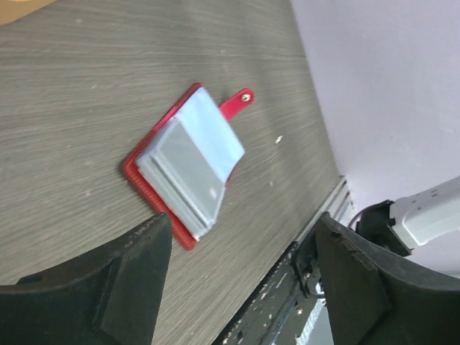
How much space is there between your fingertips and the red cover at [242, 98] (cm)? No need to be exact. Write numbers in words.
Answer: twenty-seven centimetres
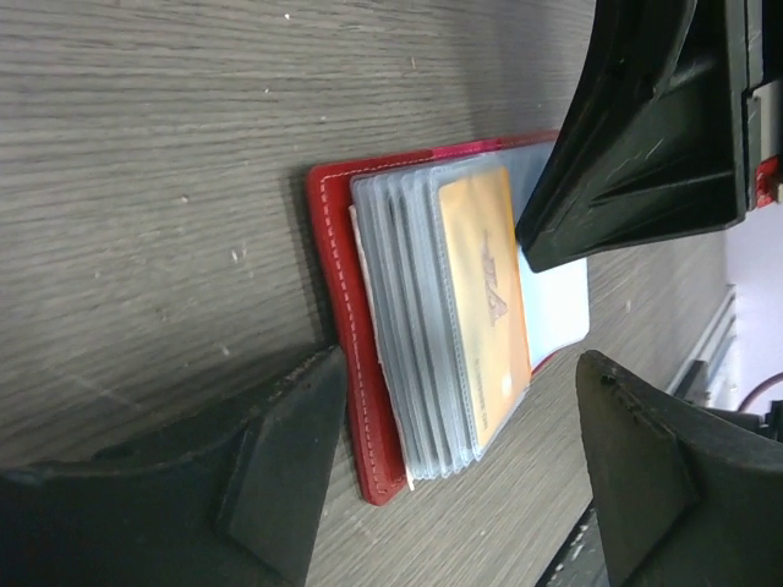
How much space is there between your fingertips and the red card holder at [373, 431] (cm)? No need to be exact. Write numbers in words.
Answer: three centimetres
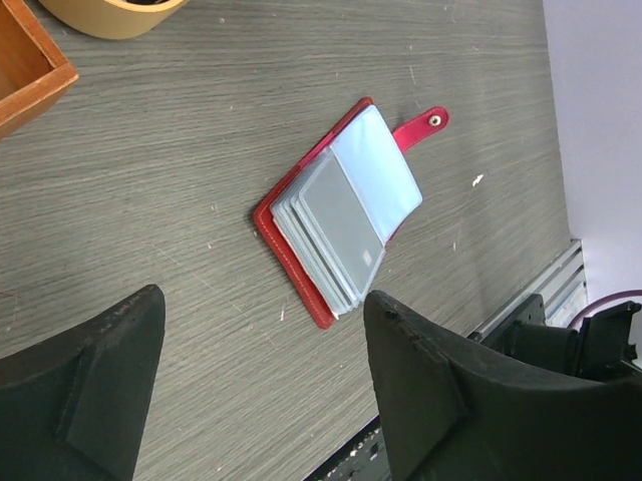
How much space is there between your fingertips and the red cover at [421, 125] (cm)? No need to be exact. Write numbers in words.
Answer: twenty-eight centimetres
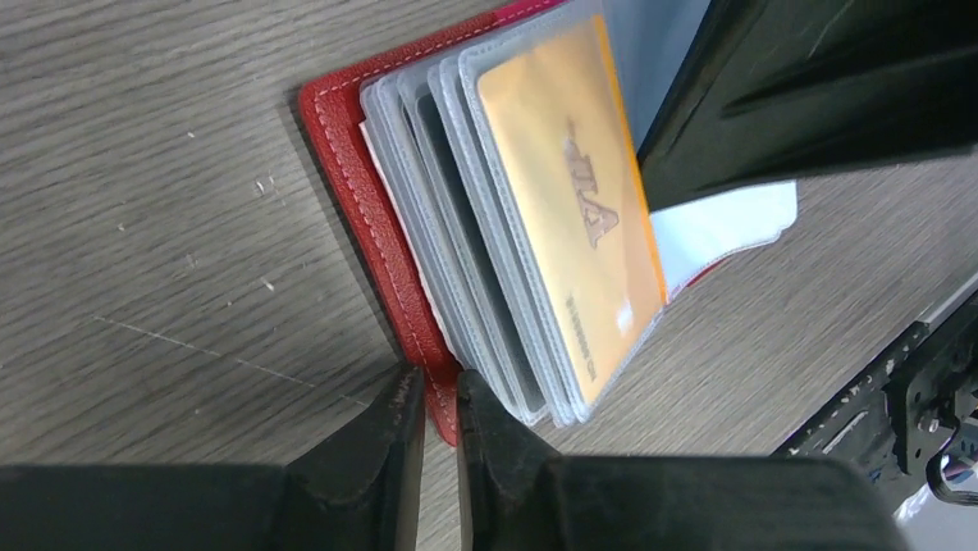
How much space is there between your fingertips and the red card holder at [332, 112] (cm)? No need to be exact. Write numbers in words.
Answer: seven centimetres
